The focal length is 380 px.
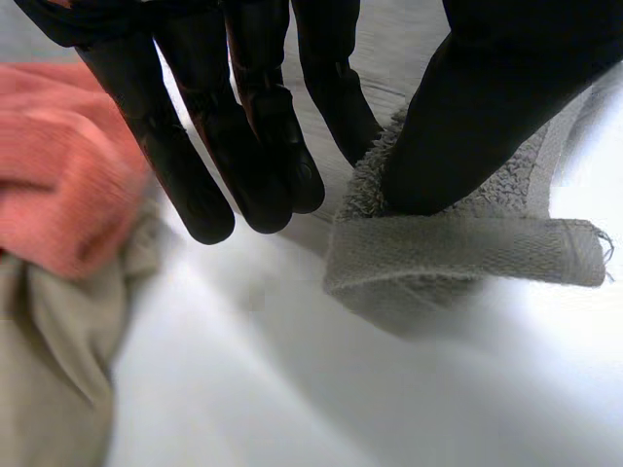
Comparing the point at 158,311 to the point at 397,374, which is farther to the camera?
the point at 158,311

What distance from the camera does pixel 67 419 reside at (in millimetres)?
212

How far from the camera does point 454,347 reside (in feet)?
0.563

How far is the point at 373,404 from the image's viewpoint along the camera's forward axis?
173mm

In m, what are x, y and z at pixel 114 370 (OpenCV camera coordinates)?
(-0.120, 0.081, 0.230)

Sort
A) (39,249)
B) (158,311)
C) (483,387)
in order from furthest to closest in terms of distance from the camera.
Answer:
(158,311) > (39,249) > (483,387)

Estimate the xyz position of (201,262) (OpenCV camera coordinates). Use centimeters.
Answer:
(-7.1, 1.6, 24.4)

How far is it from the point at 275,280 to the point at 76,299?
124 millimetres

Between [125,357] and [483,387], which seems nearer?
[483,387]

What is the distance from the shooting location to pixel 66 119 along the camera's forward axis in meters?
0.208

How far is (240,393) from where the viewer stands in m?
0.195

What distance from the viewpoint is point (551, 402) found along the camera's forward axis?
6.00 inches

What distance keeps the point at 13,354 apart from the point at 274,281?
0.495 ft

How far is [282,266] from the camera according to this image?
0.709 feet

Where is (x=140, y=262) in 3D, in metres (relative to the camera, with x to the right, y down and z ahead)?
(-0.113, 0.017, 0.250)

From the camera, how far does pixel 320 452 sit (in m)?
0.172

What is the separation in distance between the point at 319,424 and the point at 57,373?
0.159 meters

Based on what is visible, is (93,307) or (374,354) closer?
(374,354)

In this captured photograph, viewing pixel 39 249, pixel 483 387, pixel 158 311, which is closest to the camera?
pixel 483 387

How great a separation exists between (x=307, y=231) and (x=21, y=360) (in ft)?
0.576

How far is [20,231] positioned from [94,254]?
0.121ft

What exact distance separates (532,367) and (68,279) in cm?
25.1

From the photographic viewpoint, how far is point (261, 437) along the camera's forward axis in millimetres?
184
